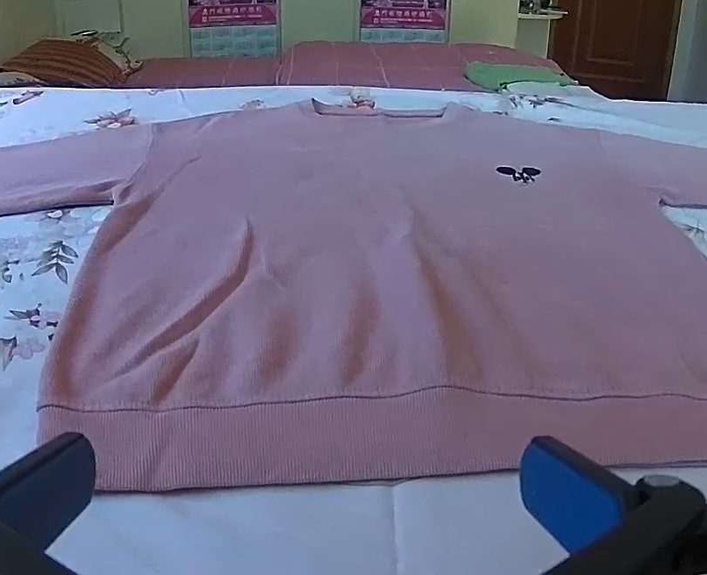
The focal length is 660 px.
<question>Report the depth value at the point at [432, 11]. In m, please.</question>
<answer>roughly 2.663 m</answer>
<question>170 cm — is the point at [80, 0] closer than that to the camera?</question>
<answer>no</answer>
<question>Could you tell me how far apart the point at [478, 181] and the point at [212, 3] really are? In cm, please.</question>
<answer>roughly 232.9 cm</answer>
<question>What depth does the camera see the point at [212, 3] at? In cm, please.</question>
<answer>roughly 253.2 cm</answer>
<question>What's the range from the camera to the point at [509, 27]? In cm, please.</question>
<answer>roughly 274.2 cm</answer>
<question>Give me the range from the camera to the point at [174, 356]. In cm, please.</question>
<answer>roughly 36.7 cm</answer>
